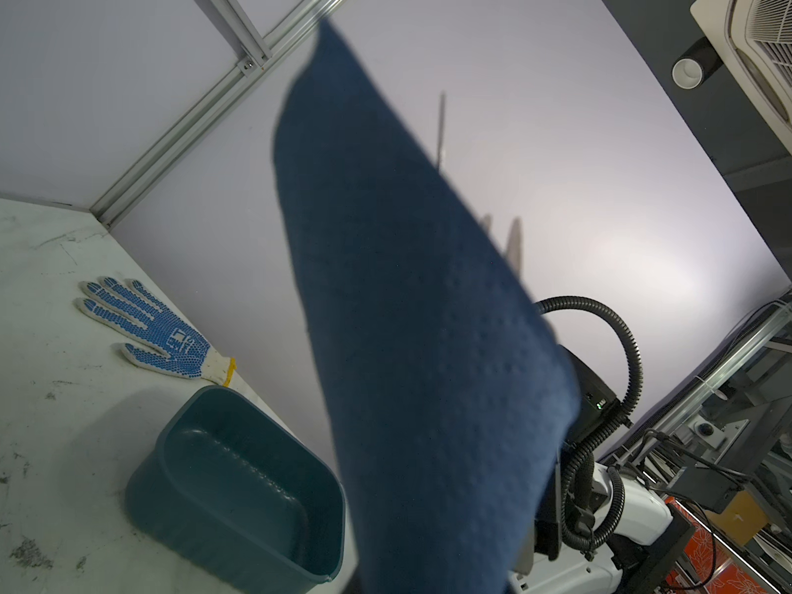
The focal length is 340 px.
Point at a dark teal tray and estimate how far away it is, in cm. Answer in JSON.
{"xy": [233, 496], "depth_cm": 42.0}
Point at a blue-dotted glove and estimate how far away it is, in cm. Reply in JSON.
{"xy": [124, 306], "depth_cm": 47.8}
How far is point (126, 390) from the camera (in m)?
0.401
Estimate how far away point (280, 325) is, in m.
0.666
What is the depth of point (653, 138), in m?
0.677
